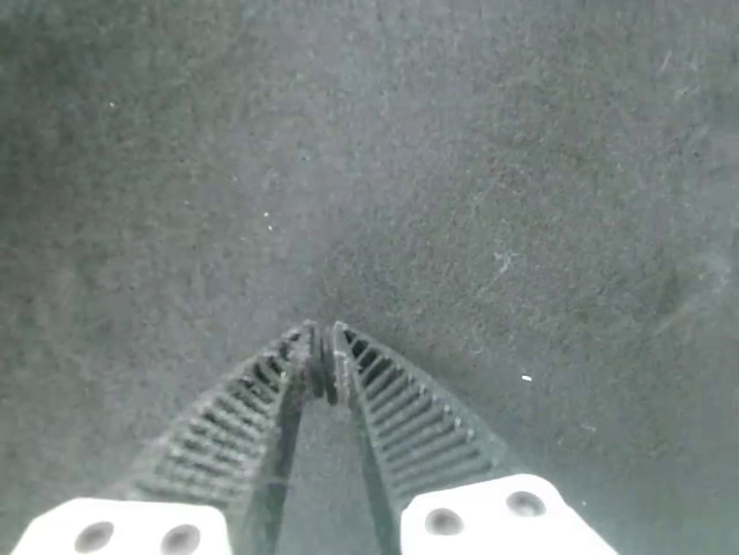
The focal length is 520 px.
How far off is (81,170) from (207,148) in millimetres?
28

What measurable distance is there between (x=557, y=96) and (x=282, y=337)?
0.088 meters

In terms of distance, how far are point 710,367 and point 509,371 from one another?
0.055m

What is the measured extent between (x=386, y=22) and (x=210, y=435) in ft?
0.316

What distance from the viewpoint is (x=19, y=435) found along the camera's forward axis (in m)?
0.123

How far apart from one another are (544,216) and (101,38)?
11.1 centimetres

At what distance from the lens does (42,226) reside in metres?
0.119

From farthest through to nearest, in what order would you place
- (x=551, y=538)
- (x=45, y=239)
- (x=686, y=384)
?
1. (x=686, y=384)
2. (x=45, y=239)
3. (x=551, y=538)

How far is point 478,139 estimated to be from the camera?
0.127m

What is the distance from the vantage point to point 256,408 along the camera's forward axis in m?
0.096

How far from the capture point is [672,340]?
0.138 metres

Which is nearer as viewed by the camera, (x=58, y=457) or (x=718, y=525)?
(x=58, y=457)

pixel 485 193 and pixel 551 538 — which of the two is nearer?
pixel 551 538

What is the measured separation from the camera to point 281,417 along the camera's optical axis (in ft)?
0.315

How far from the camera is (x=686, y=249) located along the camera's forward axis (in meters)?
0.136

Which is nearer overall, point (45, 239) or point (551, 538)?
point (551, 538)

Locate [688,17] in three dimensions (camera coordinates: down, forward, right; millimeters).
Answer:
(-62, 129, 80)

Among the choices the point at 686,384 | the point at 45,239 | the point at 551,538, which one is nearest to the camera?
the point at 551,538

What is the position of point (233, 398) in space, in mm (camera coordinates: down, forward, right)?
(24, 98, -24)

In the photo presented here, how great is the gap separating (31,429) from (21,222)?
0.048m

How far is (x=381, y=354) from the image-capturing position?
0.365ft

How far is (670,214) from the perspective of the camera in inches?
5.29

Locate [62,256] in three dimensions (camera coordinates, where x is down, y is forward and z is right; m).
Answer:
(-0.003, 0.120, -0.068)
